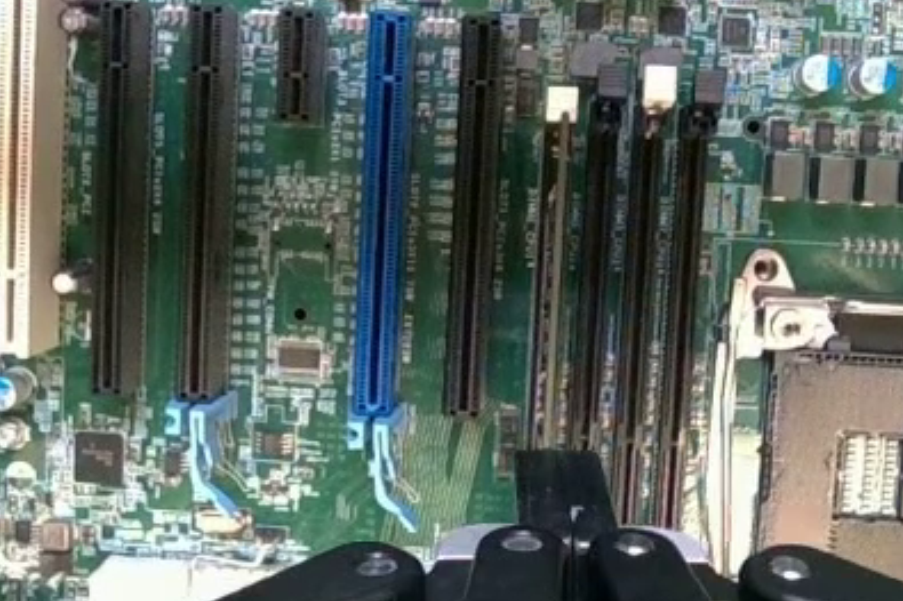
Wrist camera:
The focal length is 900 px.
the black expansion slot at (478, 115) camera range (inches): 7.9
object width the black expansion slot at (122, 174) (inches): 0.5
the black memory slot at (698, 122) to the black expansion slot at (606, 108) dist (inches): 0.8
